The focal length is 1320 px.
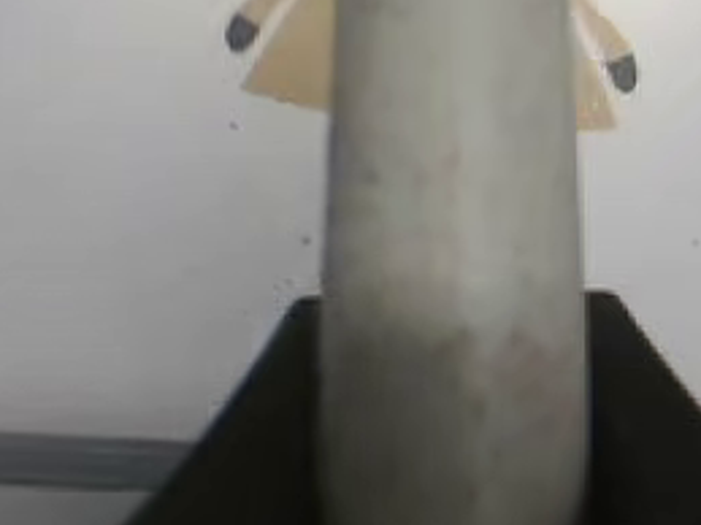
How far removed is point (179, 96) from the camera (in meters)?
0.225

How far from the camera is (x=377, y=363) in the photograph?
9.2cm

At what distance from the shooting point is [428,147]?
0.091 meters

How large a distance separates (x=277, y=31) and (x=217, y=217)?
0.108ft

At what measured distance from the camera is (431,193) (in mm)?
90

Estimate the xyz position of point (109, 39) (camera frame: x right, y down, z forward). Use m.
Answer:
(-0.040, -0.037, 0.225)

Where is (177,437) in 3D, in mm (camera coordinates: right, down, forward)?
(-28, 28, 225)

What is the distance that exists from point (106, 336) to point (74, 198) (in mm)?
23

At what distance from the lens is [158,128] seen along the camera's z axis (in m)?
0.225

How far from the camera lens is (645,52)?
0.739ft

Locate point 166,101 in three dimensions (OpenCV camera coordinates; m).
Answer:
(-0.031, -0.027, 0.225)

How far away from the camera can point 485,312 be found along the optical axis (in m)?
0.089

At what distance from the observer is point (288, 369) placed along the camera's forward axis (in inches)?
4.31

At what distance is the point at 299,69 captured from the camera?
0.225m

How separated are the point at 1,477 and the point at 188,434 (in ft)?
0.102
